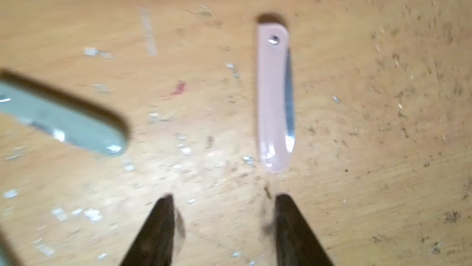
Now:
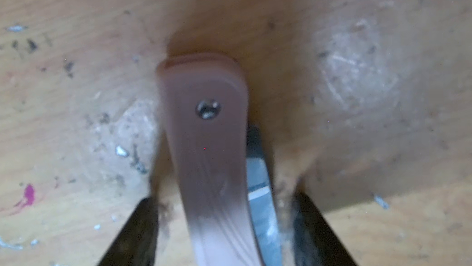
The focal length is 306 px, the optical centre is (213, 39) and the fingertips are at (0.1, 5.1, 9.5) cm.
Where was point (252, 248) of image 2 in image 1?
[283, 106]
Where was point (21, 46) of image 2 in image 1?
[204, 14]
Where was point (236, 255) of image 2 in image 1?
[275, 113]
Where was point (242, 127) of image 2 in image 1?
[285, 49]
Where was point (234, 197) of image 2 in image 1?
[278, 79]
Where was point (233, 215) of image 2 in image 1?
[276, 90]
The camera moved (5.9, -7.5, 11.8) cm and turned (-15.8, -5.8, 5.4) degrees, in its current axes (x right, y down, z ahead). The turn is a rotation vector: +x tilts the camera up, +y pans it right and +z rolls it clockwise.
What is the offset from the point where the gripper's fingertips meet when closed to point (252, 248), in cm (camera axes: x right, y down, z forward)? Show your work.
In image 1: (283, 106)
Lens distortion: small
Corrected for the turn = (283, 106) rotated by (15.8, 5.8, -5.4) degrees = (317, 13)
Shift in y = 13 - 248 = -235 px
Pixels from centre = 13 - 39 = -26 px
Depth = (focal length × move down - pixels from centre × move ahead) / shift = (306 × (-7.5) - (-26) × 11.8) / (-235) = (-2295 - (-306.8)) / (-235) = -1988.2 / (-235) = 8.5 cm
Right of the camera ≈ 1.1 cm
Down from the camera ≈ 5.4 cm
From the fingertips = (right, down, depth) - fingertips = (1.1, 5.4, 8.5) - (0.1, 5.1, 9.5) = (1.0, 0.3, -1.0) cm
If I closed now, would that point be between the fingertips? yes
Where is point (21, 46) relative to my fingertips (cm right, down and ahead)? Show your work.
In image 1: (204, 14)
Lens distortion: small
Corrected for the turn = (204, 14) rotated by (15.8, 5.8, -5.4) degrees = (229, -76)
Shift in x = 229 - 21 = 208 px
Pixels from centre = 229 - 213 = 16 px
Depth = (focal length × move right - pixels from centre × move ahead) / shift = (306 × 5.9 - 16 × 11.8) / 208 = (1805.4 - 188.8) / 208 = 1616.6 / 208 = 7.8 cm
Right of the camera = (x - centre x) × depth / focal length = (21 - 213) × 7.8 / 306 = -4.9 cm
Down from the camera = (y - centre y) × depth / focal length = (46 - 39) × 7.8 / 306 = 0.2 cm
From the fingertips = (right, down, depth) - fingertips = (-4.9, 0.2, 7.8) - (0.1, 5.1, 9.5) = (-5.0, -4.9, -1.7) cm
If I closed now, would that point be between the fingertips? no
